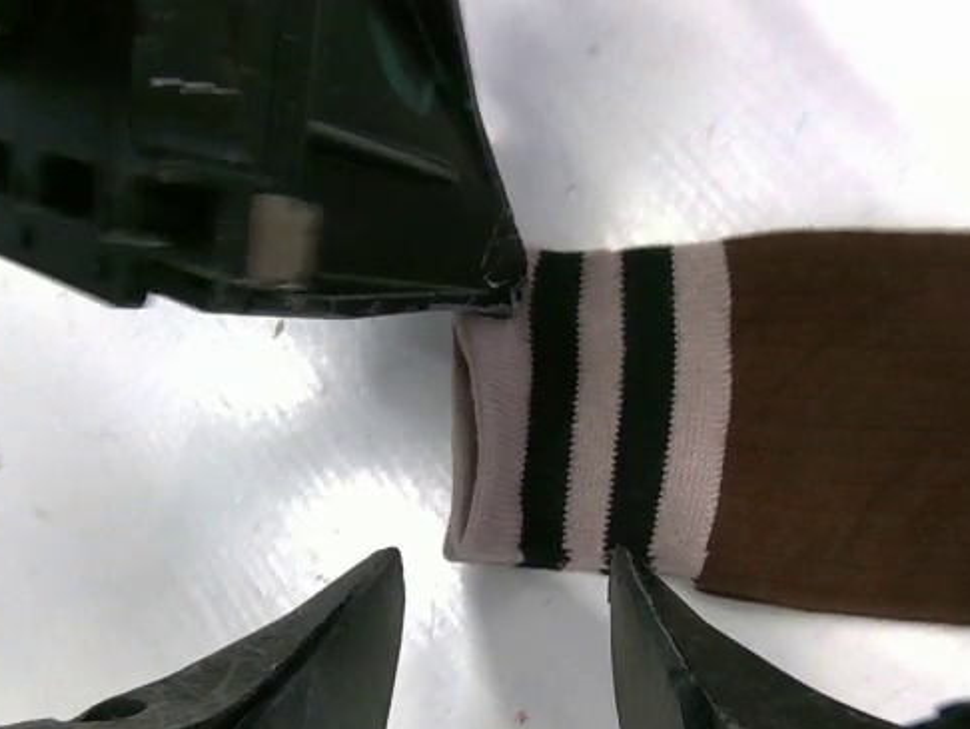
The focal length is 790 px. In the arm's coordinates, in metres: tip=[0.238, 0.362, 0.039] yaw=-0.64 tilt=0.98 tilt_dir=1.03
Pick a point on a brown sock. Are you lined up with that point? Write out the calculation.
Brown sock: at (877, 424)
Where the gripper would land, going straight down: (523, 570)
Error right in the image ~ 0.074 m
Error up in the image ~ 0.030 m
Image right, in the arm's axes = (cos(yaw), sin(yaw)) = (cos(-0.64), sin(-0.64)) = (0.802, -0.597)
Image up, in the arm's axes = (-sin(yaw), cos(yaw)) = (0.597, 0.802)
Move = error right * image right + error up * image up = 0.074 * (0.802, -0.597) + 0.030 * (0.597, 0.802) = (0.077, -0.020) m
Goal = tip + move = (0.238, 0.362) + (0.077, -0.020) = (0.315, 0.342) m
Distance to move = sqrt(0.077**2 + (-0.020)**2) = 0.080 m
Lined up (within 0.02 m)? 0.080 >= 0.02, so no
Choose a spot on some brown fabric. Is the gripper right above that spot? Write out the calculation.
Brown fabric: at (939, 458)
Where the gripper would land, going straight down: (523, 570)
Error right in the image ~ 0.085 m
Error up in the image ~ 0.023 m
Image right, in the arm's axes = (cos(yaw), sin(yaw)) = (cos(-0.64), sin(-0.64)) = (0.802, -0.597)
Image up, in the arm's axes = (-sin(yaw), cos(yaw)) = (0.597, 0.802)
Move = error right * image right + error up * image up = 0.085 * (0.802, -0.597) + 0.023 * (0.597, 0.802) = (0.082, -0.032) m
Goal = tip + move = (0.238, 0.362) + (0.082, -0.032) = (0.320, 0.330) m
Distance to move = sqrt(0.082**2 + (-0.032)**2) = 0.088 m
Lined up (within 0.02 m)? 0.088 >= 0.02, so no
